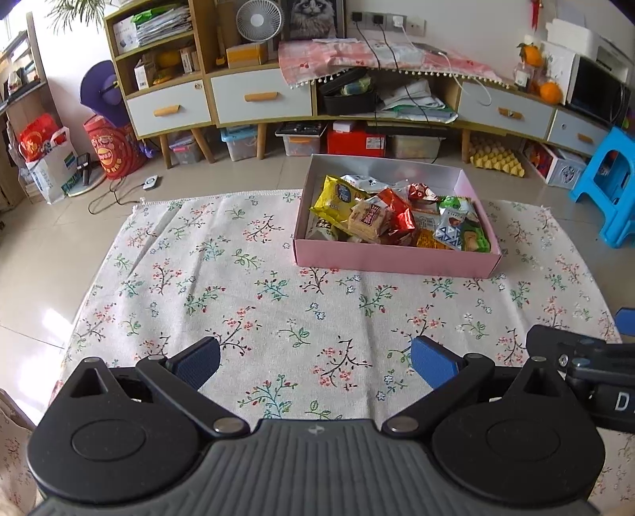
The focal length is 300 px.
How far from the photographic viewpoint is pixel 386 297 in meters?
0.323

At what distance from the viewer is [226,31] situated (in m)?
0.797

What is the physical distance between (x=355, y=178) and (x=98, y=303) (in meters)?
0.408

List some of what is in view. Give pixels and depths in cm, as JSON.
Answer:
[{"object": "snack packets", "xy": [380, 216], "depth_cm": 31.7}, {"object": "pink box", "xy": [397, 261], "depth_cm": 32.9}]

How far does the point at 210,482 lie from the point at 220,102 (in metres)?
1.146

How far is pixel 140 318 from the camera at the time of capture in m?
0.308

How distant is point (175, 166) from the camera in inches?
46.53

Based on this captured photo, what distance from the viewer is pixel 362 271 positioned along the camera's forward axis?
346 mm

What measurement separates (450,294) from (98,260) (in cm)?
110.5

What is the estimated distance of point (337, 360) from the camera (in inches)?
10.88

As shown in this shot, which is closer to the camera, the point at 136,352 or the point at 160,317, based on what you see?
the point at 136,352

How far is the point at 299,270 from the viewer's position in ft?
1.148

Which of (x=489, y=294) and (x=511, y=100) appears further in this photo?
(x=511, y=100)

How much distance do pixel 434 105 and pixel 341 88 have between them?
1.139 feet

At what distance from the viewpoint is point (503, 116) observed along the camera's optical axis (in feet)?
2.843

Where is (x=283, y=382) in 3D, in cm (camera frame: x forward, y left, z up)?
(26.3, 2.9, -10.6)

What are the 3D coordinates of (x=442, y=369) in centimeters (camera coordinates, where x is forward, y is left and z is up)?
(10.4, -5.0, -3.9)

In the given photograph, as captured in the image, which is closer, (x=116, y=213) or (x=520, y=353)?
(x=520, y=353)
